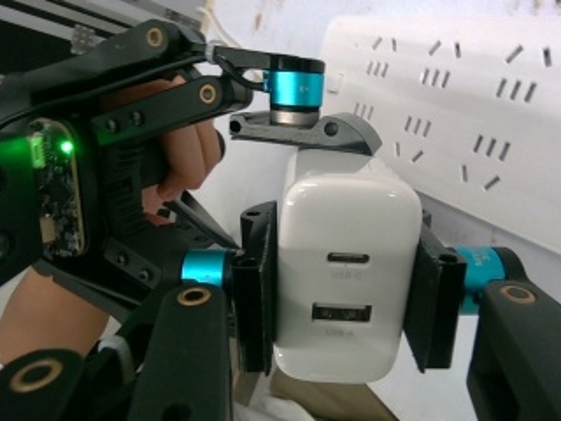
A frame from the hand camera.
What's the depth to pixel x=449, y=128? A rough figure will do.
It's about 180 mm away.
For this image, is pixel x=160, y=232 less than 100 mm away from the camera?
Nope
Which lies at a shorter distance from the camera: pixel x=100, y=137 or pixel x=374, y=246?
Pixel x=374, y=246 is closer.
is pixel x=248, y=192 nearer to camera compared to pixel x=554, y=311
Nope
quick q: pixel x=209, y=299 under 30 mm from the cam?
Nope
